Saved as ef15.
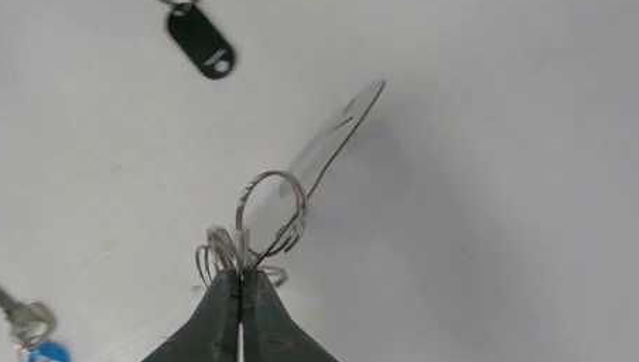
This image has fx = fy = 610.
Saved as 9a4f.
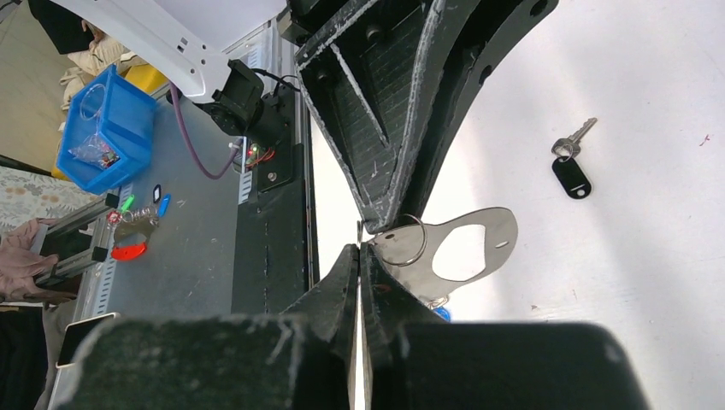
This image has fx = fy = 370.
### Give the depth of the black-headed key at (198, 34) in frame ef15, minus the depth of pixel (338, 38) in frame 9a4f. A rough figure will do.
0.17 metres

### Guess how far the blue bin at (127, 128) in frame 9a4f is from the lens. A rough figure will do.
0.78 metres

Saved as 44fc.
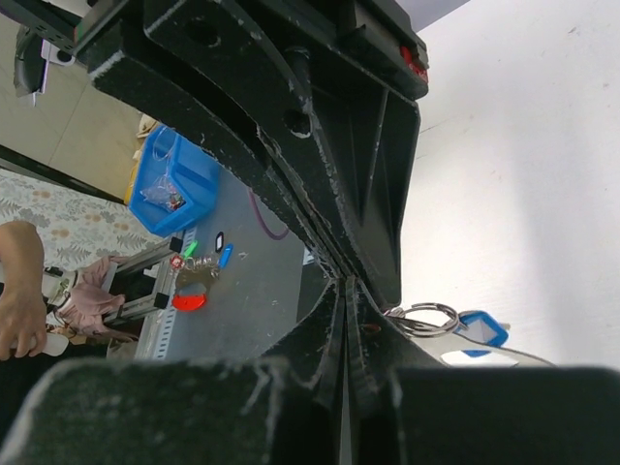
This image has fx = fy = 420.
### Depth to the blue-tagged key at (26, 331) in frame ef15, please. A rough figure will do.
0.32 metres

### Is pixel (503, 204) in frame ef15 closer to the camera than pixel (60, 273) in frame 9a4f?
Yes

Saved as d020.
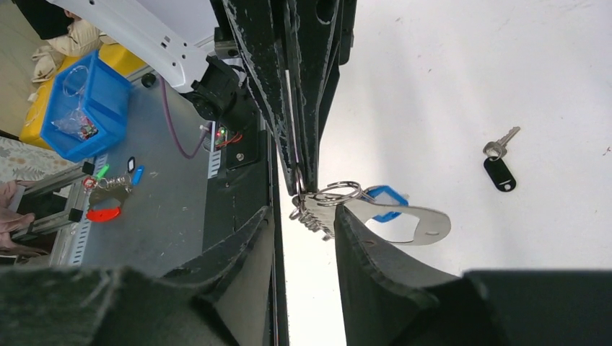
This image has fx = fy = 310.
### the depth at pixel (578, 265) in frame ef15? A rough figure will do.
0.31 metres

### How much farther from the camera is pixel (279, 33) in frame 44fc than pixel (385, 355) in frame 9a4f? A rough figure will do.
0.08 metres

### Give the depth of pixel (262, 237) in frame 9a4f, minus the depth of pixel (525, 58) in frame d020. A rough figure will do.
0.13 metres

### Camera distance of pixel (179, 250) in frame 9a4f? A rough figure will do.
0.64 metres

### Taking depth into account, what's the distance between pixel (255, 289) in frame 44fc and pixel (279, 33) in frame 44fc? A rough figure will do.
0.58 metres

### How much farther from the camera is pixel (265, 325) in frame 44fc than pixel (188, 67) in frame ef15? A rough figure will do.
0.28 metres

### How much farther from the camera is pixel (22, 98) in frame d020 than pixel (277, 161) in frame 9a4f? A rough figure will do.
1.64 metres

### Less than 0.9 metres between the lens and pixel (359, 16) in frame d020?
Yes

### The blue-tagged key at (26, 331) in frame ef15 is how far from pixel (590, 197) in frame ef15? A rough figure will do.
0.30 metres

